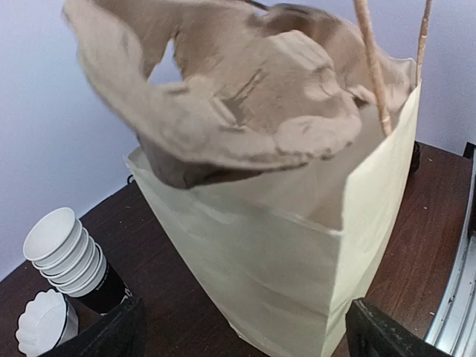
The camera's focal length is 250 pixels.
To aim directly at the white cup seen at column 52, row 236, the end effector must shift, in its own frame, down.
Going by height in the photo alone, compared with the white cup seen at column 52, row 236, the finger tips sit lower.
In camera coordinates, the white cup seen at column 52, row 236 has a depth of 24.0 cm.
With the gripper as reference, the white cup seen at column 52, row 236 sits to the left.
